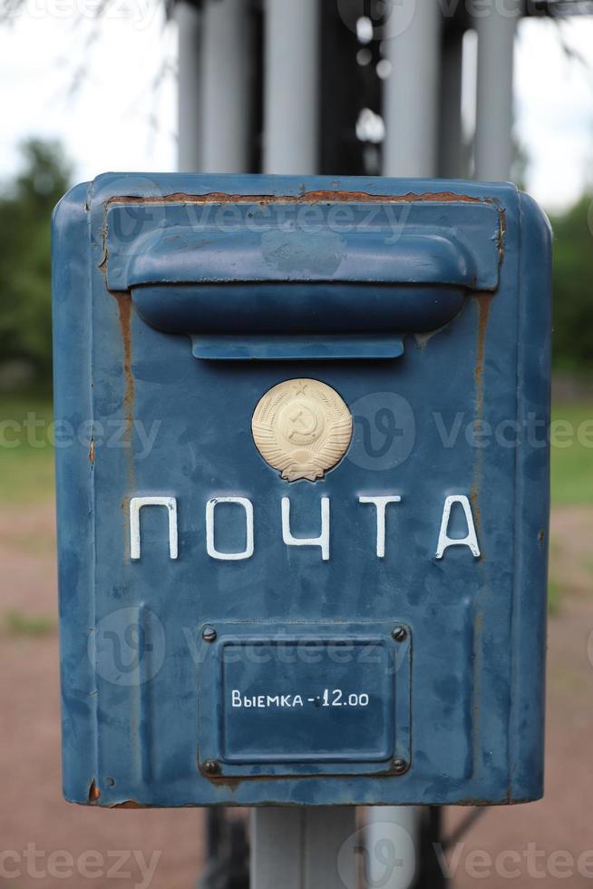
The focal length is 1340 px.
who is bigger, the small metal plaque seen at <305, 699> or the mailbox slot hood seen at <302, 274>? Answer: The mailbox slot hood is bigger in reality.
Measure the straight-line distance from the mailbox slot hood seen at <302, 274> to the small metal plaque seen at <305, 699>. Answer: The distance is about 0.313 meters.
